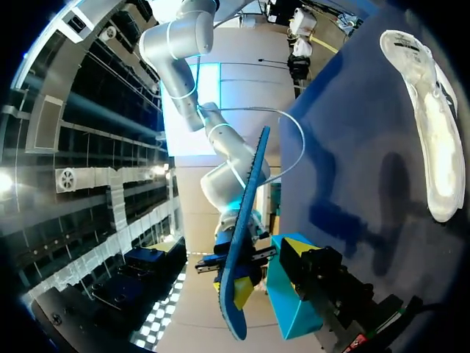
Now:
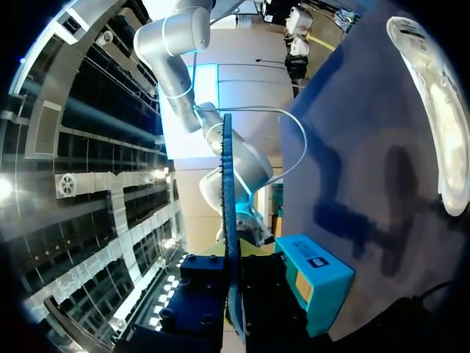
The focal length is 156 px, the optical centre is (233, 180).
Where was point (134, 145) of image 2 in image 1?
[134, 141]
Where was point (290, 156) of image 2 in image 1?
[288, 156]
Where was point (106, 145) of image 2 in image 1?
[107, 141]
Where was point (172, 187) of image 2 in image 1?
[171, 184]
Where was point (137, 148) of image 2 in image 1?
[138, 144]
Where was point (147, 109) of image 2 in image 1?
[148, 105]
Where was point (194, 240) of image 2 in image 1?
[192, 237]
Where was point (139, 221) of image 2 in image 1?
[138, 217]
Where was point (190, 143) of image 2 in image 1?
[192, 140]
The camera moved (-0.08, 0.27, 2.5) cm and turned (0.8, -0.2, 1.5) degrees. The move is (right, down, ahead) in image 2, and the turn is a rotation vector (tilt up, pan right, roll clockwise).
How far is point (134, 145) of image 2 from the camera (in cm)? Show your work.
Same point in image 1: (134, 141)
Lens distortion: too large to triangulate
Depth by eye ≈ 423.7 cm
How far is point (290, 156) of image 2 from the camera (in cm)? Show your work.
Same point in image 1: (288, 156)
Lens distortion: small
With the camera's turn undone = (288, 156) rotated by (-0.8, 0.2, -1.5) degrees = (288, 157)
Shift in x = 288 - 290 = -2 px, too small to triangulate
Depth by eye ≈ 80.2 cm
